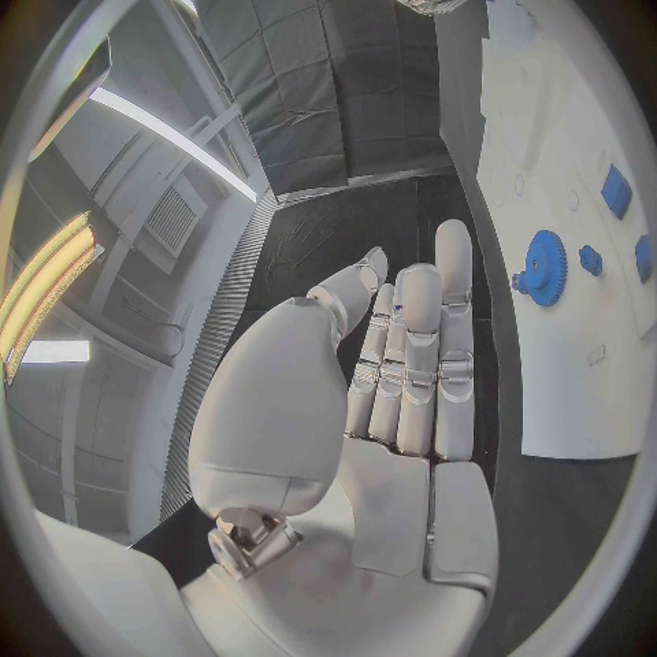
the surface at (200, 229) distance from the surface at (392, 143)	191.8 centimetres
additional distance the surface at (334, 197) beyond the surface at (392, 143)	29.7 centimetres
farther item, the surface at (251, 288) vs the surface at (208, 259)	the surface at (208, 259)
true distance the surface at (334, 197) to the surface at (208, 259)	130.9 centimetres
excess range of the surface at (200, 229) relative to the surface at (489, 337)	104.2 centimetres
